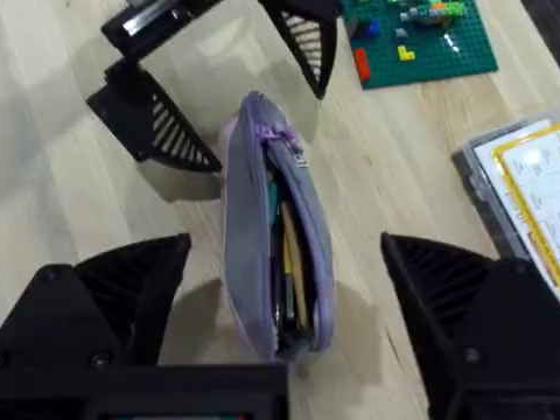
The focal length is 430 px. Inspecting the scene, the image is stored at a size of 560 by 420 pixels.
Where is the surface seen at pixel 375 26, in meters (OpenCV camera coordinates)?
(0.099, -0.193, 0.444)

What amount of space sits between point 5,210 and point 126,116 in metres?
0.174

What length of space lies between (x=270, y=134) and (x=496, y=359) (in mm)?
233

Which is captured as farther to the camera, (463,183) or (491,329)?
(463,183)

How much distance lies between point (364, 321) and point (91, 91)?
335mm

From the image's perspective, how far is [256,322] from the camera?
1.060ft

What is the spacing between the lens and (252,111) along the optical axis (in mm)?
335

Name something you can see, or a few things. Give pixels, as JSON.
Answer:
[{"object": "bag", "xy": [277, 252]}]

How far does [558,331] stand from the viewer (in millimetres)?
137

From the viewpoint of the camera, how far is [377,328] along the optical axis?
0.390 meters

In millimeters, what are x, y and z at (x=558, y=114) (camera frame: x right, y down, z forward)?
(283, -97, 430)

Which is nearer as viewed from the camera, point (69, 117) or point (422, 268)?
point (422, 268)

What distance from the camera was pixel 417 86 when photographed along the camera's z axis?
1.496ft

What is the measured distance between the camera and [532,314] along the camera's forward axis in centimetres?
14.4

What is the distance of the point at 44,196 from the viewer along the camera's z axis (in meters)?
0.378

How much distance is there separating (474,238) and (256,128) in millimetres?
250

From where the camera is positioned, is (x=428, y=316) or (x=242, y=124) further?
(x=242, y=124)

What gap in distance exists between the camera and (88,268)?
0.556ft
